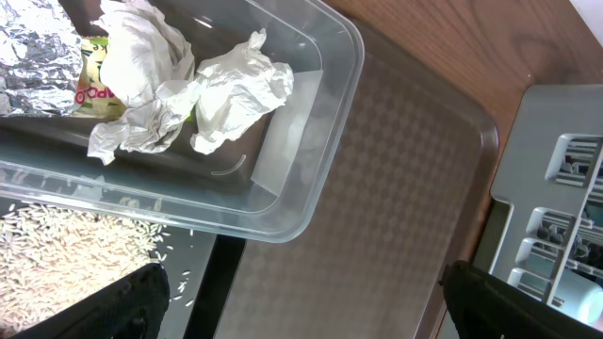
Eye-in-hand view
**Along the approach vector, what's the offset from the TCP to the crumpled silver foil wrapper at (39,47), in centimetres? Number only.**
11

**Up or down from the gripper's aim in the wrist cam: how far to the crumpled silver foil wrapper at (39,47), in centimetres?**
up 6

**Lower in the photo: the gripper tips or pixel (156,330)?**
pixel (156,330)

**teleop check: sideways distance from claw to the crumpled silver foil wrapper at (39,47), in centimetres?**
left 15

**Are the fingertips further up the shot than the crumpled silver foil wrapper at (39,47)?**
no

